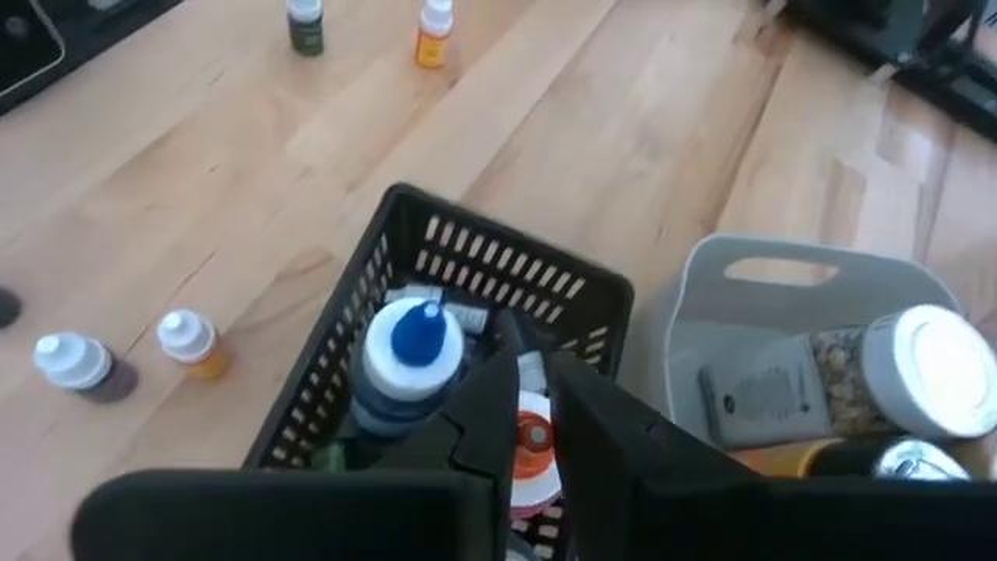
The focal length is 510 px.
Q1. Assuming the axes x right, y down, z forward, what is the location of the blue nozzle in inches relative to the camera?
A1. (-0.8, 0.5, 5.3)

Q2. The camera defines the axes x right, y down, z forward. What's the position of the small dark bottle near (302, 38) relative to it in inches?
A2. (-4.2, -5.4, 11.0)

